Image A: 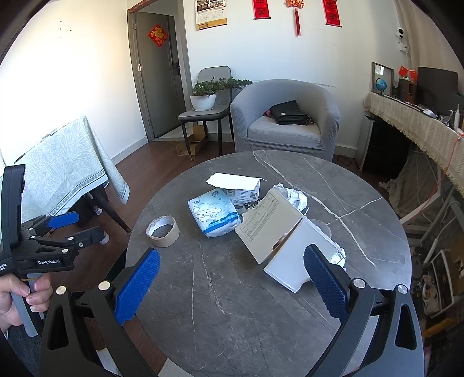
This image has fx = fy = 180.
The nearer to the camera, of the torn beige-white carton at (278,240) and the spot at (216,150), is the torn beige-white carton at (278,240).
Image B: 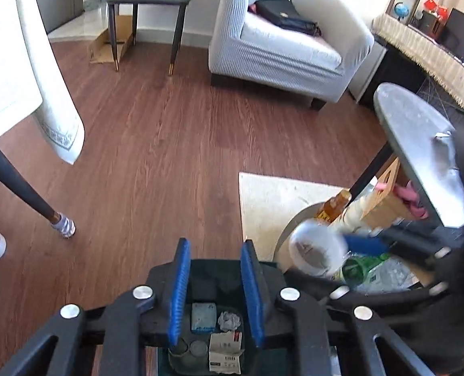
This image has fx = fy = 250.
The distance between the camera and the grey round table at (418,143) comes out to 24 centimeters.
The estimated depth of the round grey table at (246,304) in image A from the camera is 17 centimeters.
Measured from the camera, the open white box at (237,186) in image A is 25 centimeters away.
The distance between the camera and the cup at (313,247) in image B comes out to 17 centimeters.
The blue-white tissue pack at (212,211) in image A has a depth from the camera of 25 centimeters.
